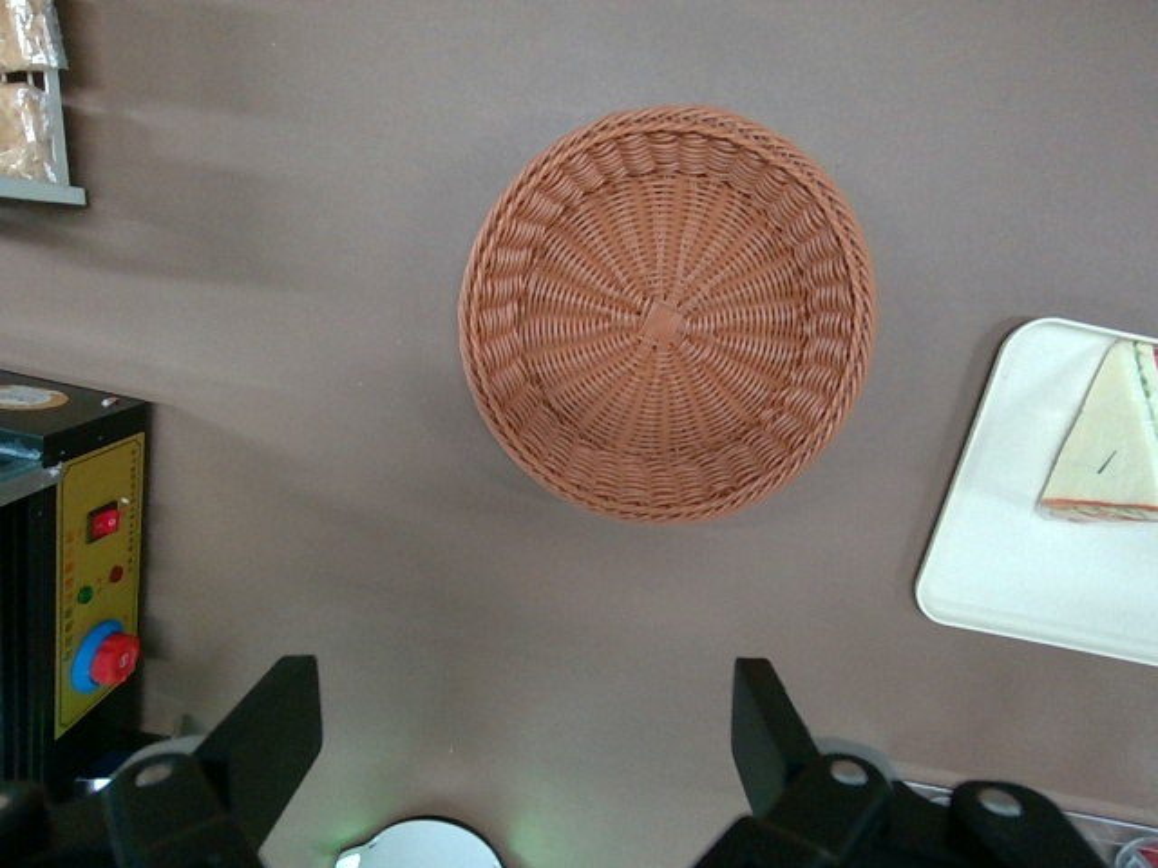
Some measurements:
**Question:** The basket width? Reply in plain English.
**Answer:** Around 28.8 centimeters across.

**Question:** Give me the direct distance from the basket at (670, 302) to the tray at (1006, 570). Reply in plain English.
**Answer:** I'd say 37.0 centimeters.

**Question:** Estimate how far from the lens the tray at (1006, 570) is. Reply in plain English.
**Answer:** I'd say 59.3 centimeters.

